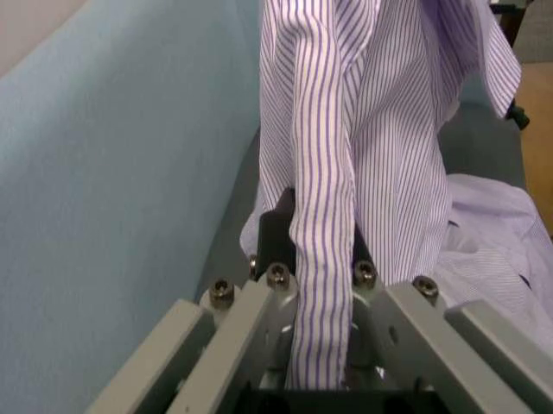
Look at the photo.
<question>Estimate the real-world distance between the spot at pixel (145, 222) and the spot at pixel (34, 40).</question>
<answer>25.3 cm.</answer>
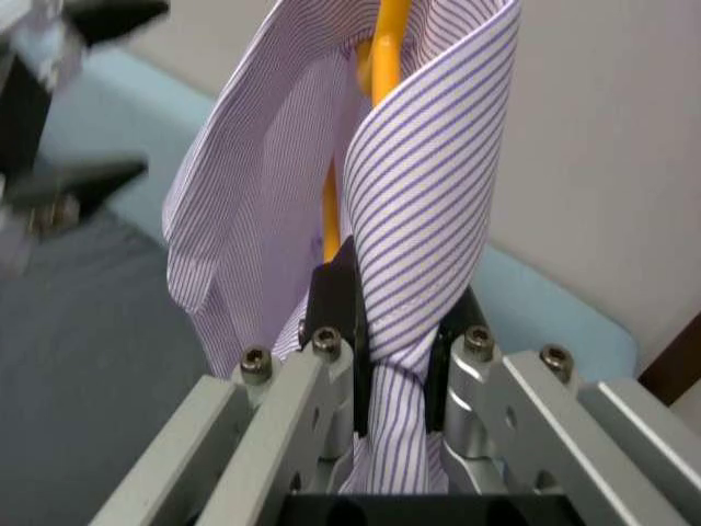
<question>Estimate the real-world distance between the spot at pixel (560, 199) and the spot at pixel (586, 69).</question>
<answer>15.2 cm.</answer>
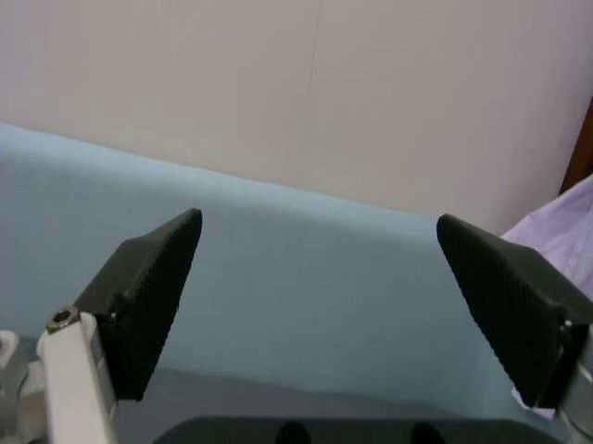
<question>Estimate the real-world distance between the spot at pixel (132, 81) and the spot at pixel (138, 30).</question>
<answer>9.1 cm.</answer>
